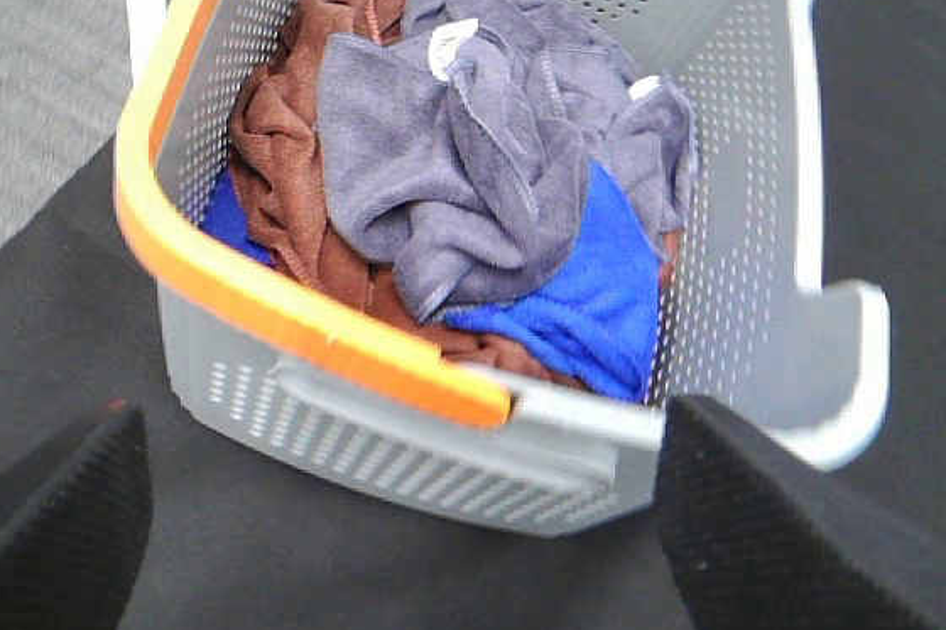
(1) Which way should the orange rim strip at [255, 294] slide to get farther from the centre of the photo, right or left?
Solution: Left
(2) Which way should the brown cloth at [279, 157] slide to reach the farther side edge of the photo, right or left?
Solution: Right
